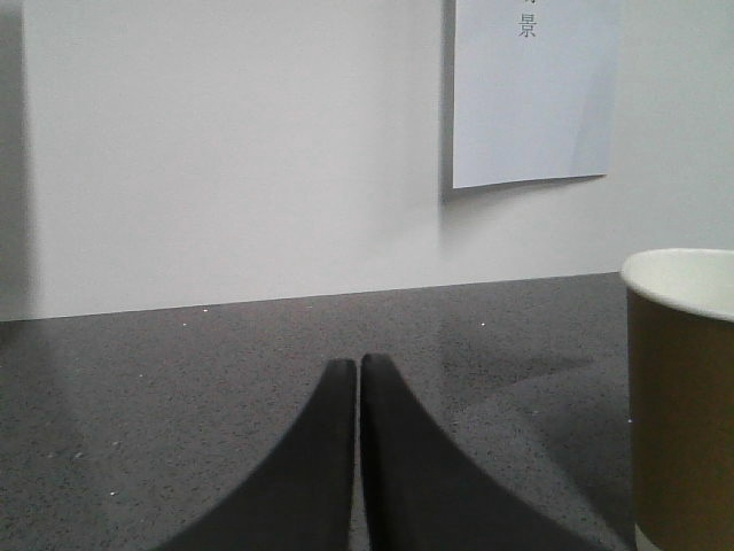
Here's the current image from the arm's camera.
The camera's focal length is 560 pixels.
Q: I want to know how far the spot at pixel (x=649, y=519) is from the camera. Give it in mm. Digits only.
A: 250
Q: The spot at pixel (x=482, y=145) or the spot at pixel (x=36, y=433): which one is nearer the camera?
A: spot at pixel (x=36, y=433)
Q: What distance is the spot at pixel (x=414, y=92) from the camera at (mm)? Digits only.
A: 586
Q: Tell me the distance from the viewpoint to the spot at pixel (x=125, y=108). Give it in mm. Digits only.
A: 553
